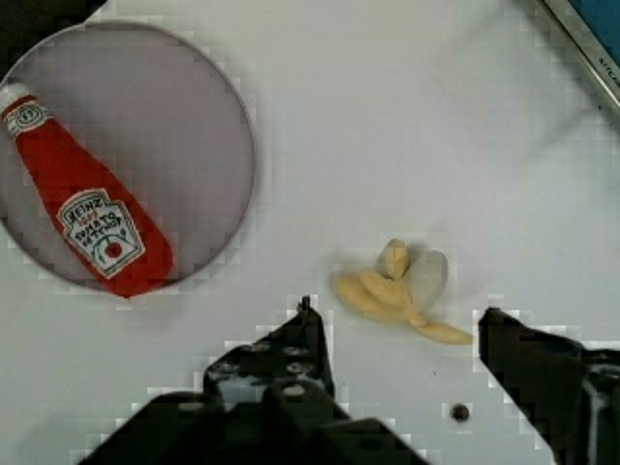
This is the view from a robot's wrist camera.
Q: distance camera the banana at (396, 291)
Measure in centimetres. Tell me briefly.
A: Around 53.8 cm.
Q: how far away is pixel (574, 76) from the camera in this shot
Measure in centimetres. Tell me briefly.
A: 56.5 cm from the camera.
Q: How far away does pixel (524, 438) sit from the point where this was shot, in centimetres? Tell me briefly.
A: It's roughly 56.6 cm from the lens.
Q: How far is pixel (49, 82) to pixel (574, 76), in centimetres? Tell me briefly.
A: About 47.0 cm.
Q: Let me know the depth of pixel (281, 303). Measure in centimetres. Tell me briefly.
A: 53.6 cm or so.
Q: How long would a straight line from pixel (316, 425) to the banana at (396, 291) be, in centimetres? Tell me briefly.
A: Somewhere around 44.8 cm.
